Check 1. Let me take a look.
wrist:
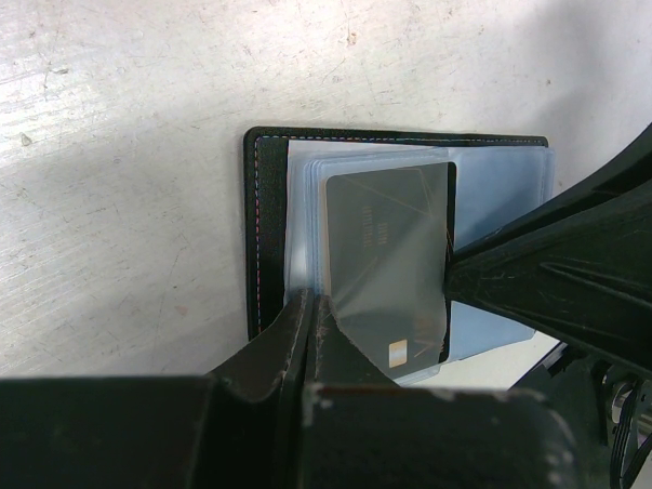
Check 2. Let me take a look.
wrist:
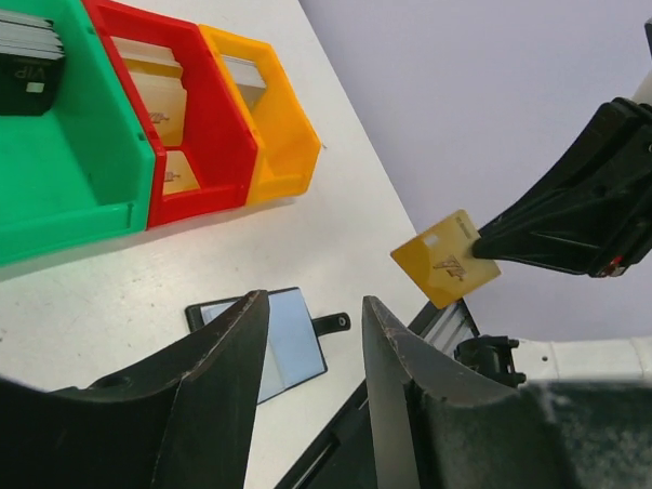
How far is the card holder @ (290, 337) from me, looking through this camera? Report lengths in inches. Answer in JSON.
{"value_in": 17.6}
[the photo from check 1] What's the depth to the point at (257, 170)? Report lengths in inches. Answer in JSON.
{"value_in": 5.3}
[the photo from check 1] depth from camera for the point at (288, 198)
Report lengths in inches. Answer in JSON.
{"value_in": 5.5}
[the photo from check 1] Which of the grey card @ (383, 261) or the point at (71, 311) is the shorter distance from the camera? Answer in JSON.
{"value": "point at (71, 311)"}
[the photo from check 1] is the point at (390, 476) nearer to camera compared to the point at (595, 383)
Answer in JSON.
{"value": true}
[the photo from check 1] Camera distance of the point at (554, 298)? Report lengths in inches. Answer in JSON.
{"value_in": 6.0}
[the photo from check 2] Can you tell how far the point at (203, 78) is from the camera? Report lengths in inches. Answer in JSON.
{"value_in": 16.4}
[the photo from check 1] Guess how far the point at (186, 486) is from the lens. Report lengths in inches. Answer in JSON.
{"value_in": 1.2}
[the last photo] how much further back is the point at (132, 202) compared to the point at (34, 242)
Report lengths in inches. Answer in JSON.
{"value_in": 2.0}
